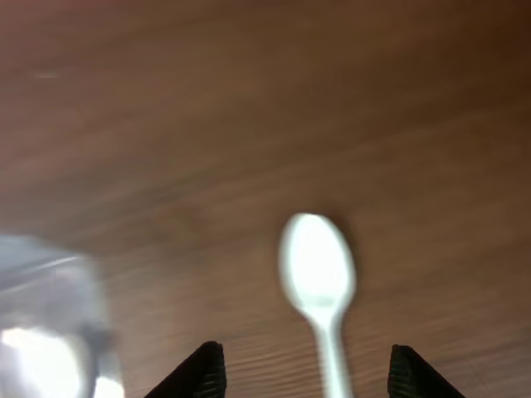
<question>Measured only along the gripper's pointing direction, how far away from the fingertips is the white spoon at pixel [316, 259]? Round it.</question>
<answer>Close to 14 centimeters.</answer>
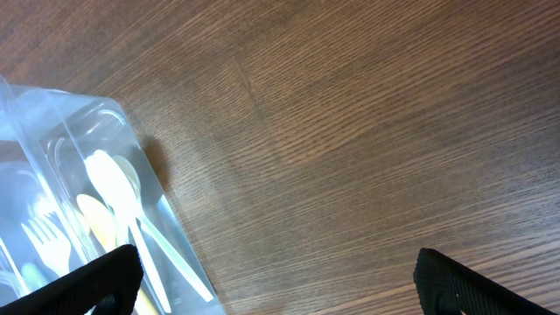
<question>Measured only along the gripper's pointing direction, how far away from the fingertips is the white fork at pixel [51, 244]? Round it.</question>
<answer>Close to 17 centimeters.</answer>
